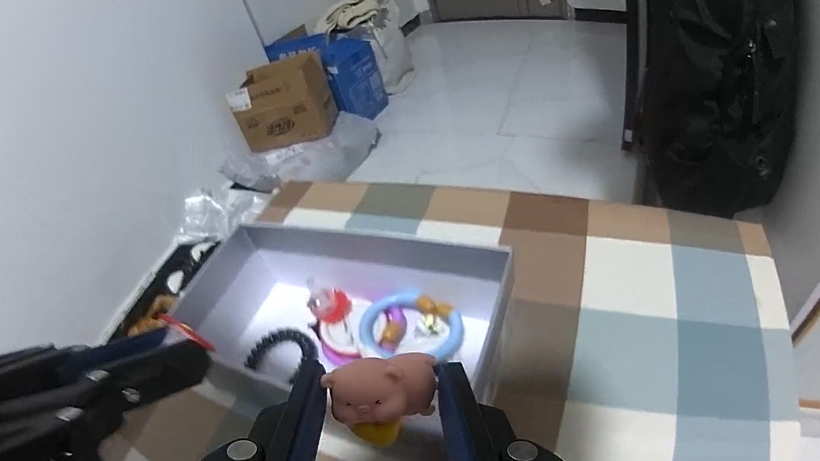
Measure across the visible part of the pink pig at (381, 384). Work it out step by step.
True span ≈ 1.8 cm
Endpoints: (379, 357), (386, 422)
Span in the image = √((386 − 379)² + (422 − 357)²) = 65 px
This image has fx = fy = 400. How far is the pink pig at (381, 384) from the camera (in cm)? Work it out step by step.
Distance = focal length × true span ÷ span in the image = 400 × 1.8 ÷ 65 = 11.1 cm
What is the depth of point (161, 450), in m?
0.22
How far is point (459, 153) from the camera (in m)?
1.10
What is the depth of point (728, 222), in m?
0.22
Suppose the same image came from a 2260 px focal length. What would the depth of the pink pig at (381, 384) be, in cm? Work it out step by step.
Distance = focal length × true span ÷ span in the image = 2260 × 1.8 ÷ 65 = 62.6 cm
